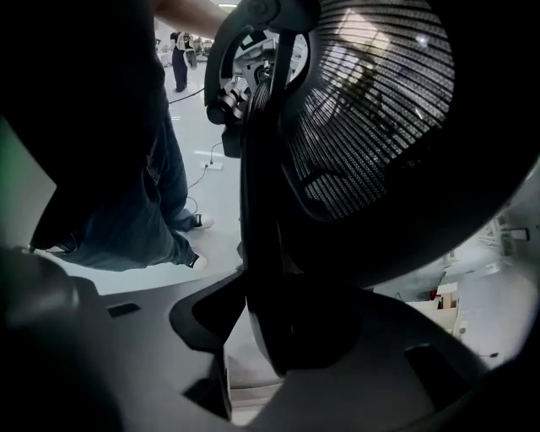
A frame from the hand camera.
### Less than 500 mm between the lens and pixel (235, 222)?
Nope.

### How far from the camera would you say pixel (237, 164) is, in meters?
1.384 m.

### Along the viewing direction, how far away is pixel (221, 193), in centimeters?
119.2 cm.

